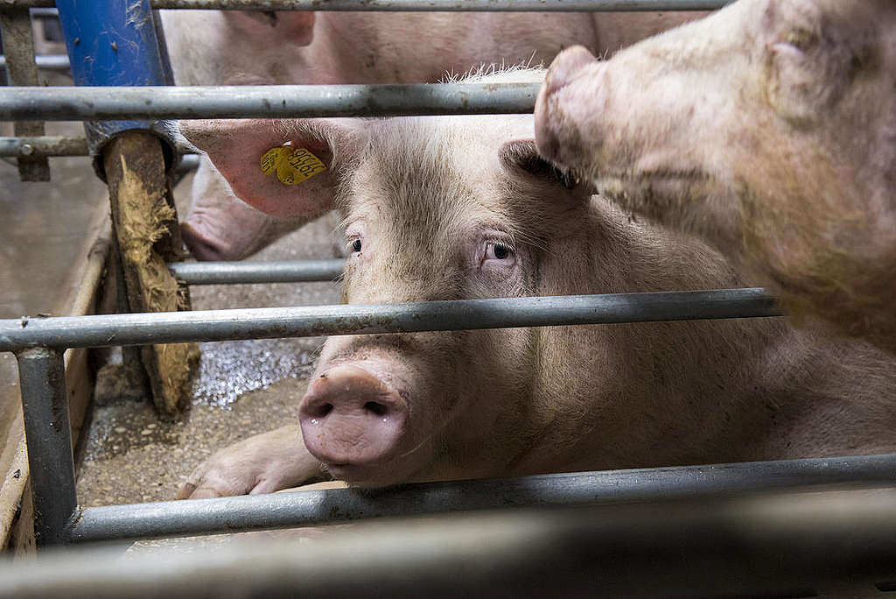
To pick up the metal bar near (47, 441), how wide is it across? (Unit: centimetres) About 3.3 cm
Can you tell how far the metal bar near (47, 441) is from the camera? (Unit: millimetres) About 972 mm
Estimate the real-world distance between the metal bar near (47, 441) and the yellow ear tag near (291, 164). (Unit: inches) About 14.3 in
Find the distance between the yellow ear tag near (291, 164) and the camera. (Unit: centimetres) About 119.8 cm
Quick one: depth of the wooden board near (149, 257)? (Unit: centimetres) About 143.9 cm
